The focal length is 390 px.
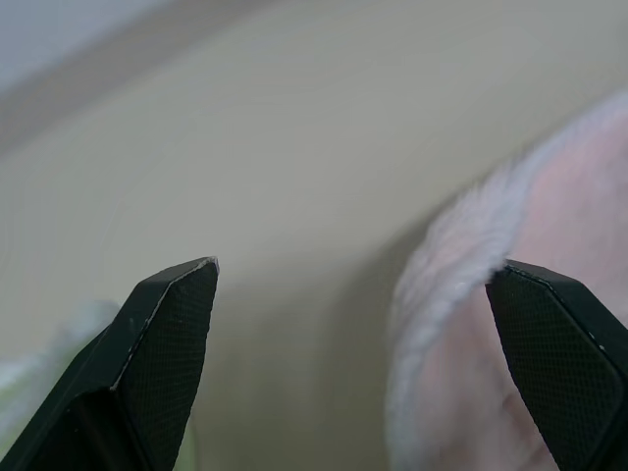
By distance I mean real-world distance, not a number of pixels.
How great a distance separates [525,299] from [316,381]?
6.3 centimetres

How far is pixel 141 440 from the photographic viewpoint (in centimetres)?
6.1

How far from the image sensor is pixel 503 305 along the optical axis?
0.297 feet

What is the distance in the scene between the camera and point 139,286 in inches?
2.95

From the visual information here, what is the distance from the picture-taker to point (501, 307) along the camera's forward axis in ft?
0.298

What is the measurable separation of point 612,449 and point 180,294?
7.9 cm

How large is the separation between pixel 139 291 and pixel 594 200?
136 mm

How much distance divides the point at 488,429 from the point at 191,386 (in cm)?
7.1

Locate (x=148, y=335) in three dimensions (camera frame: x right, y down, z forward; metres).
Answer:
(-0.028, 0.016, 0.064)

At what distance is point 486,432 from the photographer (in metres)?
0.093

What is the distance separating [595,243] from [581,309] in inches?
2.55

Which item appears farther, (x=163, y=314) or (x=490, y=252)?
(x=490, y=252)

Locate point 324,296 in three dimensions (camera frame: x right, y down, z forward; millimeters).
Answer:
(4, 21, 139)

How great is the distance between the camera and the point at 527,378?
0.266 ft

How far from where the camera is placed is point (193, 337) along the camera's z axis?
0.085 meters

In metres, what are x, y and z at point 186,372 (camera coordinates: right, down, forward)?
(-0.026, 0.028, 0.080)

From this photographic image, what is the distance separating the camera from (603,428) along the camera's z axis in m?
0.060

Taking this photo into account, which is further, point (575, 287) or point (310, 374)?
point (310, 374)

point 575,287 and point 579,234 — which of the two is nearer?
point 575,287

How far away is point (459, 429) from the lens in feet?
0.303
